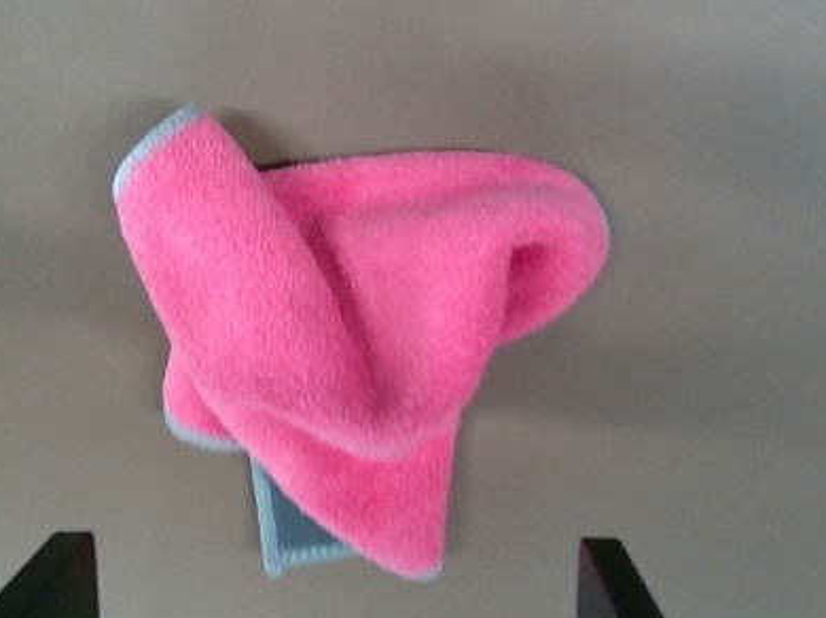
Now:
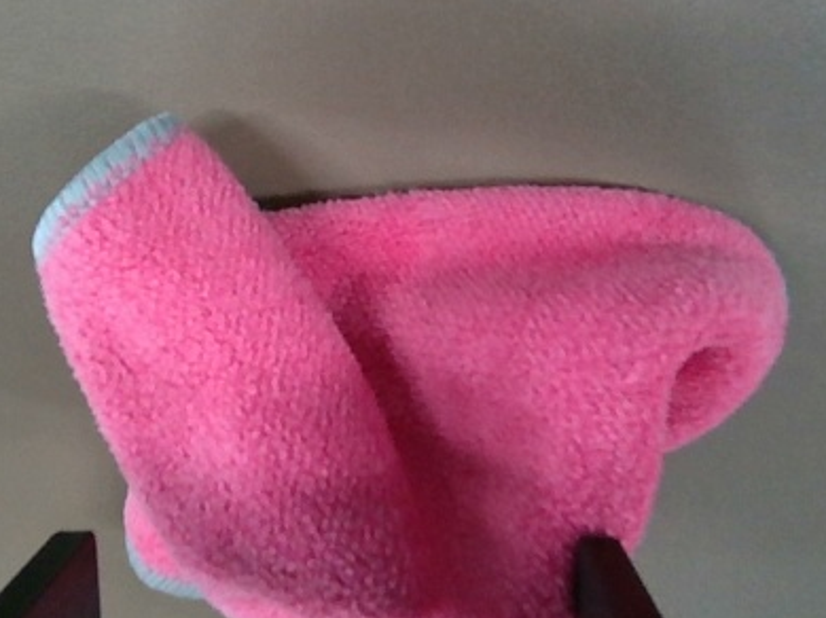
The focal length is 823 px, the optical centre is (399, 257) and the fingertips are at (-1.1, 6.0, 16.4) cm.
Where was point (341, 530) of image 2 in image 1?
[300, 351]
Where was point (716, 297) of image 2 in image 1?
[536, 208]
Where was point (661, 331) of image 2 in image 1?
[499, 225]
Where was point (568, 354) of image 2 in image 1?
[445, 243]
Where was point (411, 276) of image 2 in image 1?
[352, 210]
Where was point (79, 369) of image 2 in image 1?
[140, 264]
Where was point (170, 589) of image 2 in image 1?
[195, 441]
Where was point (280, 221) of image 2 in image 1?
[267, 177]
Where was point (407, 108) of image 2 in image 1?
[349, 104]
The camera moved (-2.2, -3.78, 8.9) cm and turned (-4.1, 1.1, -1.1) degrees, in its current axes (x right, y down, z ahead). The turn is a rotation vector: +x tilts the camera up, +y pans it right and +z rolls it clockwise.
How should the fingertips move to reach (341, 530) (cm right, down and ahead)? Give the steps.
Match in image 1: (300, 351)
Lens distortion: small
Without the rotation = (300, 351) rotated by (4.1, -1.1, 1.1) degrees = (283, 290)
Shift in y = 290 - 530 = -240 px
Pixels from centre = 290 - 257 = 33 px
Depth = (focal length · move down - pixels from centre · move ahead) / shift = (823 · (-3.78) - 33 · 8.9) / (-240) = (-3110.94 - 293.7) / (-240) = -3404.64 / (-240) = 14.2 cm
Right of the camera = (x - centre x) · depth / focal length = (341 - 399) · 14.2 / 823 = -1.0 cm
Down from the camera = (y - centre y) · depth / focal length = (530 - 257) · 14.2 / 823 = 4.7 cm
Offset = (right, down, depth) - fingertips = (-1.0, 4.7, 14.2) - (-1.1, 6.0, 16.4) = (0.1, -1.3, -2.2) cm
Would closing now pinch that exact spot? maybe
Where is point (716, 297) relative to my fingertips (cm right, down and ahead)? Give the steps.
Match in image 1: (536, 208)
Lens distortion: small
Without the rotation = (536, 208) rotated by (4.1, -1.1, 1.1) degrees = (522, 151)
Shift in x = 522 - 716 = -194 px
Pixels from centre = 522 - 399 = 123 px
Depth = (focal length · move right - pixels from centre · move ahead) / shift = (823 · (-2.2) - 123 · 8.9) / (-194) = (-1810.6 - 1094.7) / (-194) = -2905.3 / (-194) = 15.0 cm
Right of the camera = (x - centre x) · depth / focal length = (716 - 399) · 15.0 / 823 = 5.8 cm
Down from the camera = (y - centre y) · depth / focal length = (297 - 257) · 15.0 / 823 = 0.7 cm
Offset = (right, down, depth) - fingertips = (5.8, 0.7, 15.0) - (-1.1, 6.0, 16.4) = (6.9, -5.3, -1.4) cm
Would closing now pinch that exact spot? no
